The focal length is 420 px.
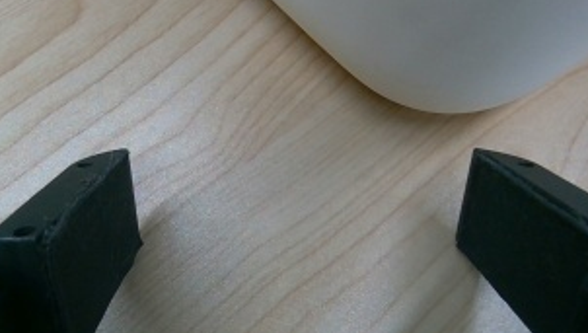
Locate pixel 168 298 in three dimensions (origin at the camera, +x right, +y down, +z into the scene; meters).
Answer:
(-0.030, 0.031, 0.097)

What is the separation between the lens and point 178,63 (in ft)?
0.42

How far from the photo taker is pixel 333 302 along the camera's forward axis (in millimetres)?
100

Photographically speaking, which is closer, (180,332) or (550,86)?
(180,332)

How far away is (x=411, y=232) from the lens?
0.11 m

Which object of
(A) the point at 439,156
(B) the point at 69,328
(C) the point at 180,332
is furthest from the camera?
(A) the point at 439,156

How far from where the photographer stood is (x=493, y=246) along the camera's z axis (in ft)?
0.29

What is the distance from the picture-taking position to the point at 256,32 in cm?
13.5

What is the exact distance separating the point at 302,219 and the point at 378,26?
5.0cm

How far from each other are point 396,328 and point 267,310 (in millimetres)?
30

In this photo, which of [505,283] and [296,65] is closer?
[505,283]

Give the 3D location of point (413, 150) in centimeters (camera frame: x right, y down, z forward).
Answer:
(3.3, -0.4, 12.0)

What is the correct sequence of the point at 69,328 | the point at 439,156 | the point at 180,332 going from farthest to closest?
the point at 439,156
the point at 180,332
the point at 69,328

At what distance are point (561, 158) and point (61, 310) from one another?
129 millimetres

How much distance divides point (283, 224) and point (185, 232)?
0.03 meters

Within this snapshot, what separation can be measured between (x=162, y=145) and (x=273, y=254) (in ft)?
0.14

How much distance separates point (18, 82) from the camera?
0.394 feet

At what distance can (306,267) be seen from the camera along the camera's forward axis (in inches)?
4.06

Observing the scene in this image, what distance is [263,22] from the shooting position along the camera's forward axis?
0.14 metres

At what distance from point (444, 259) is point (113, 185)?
0.263 feet

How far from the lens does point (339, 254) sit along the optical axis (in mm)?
105

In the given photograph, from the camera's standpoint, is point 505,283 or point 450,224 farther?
point 450,224

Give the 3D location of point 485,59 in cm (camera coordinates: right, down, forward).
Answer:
(4.2, -2.4, 9.7)
